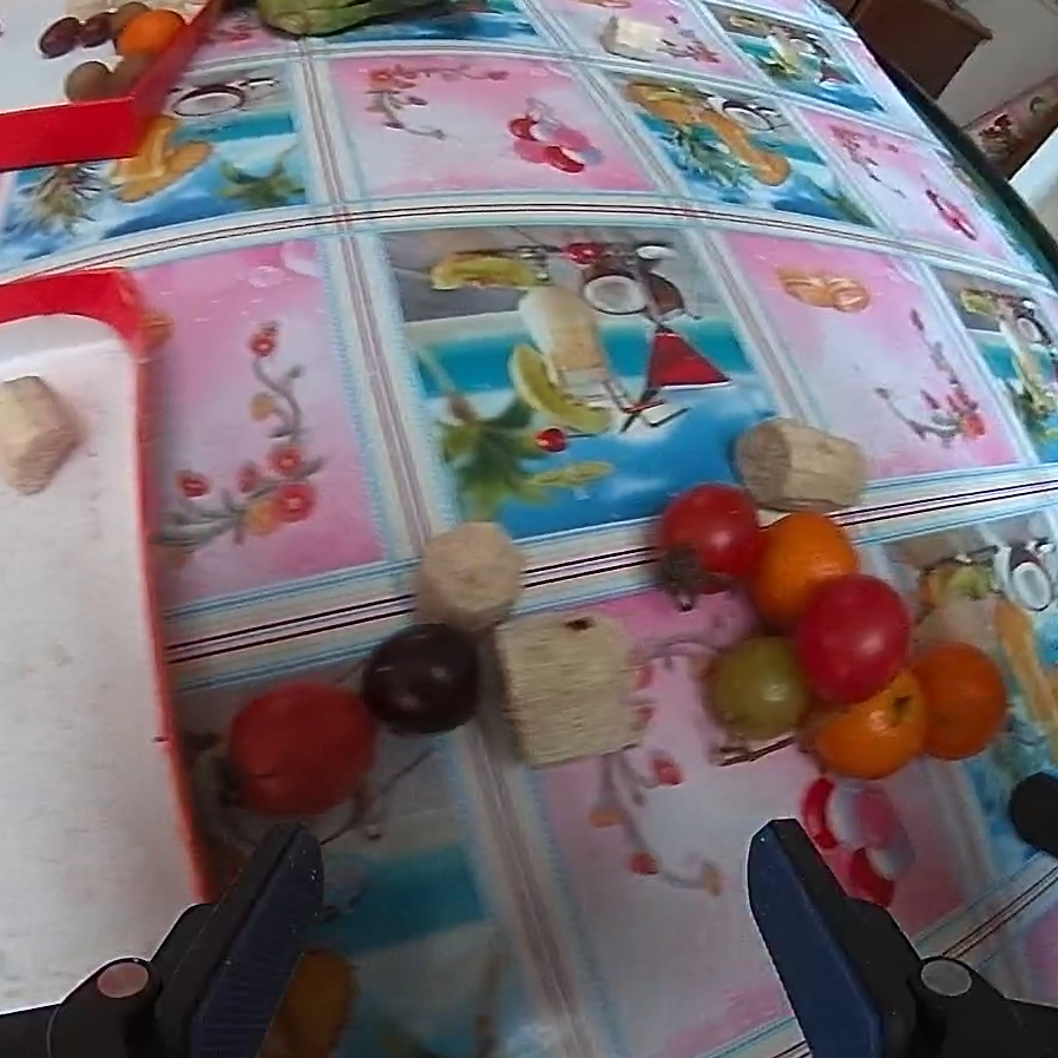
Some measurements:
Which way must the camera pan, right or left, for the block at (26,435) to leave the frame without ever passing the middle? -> Right
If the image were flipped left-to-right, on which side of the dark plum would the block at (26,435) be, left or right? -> Right
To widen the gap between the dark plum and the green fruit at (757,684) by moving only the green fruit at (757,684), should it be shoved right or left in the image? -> Right
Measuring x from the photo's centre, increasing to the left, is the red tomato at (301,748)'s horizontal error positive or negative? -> Positive
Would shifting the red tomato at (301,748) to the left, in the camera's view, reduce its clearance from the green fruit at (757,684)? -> No
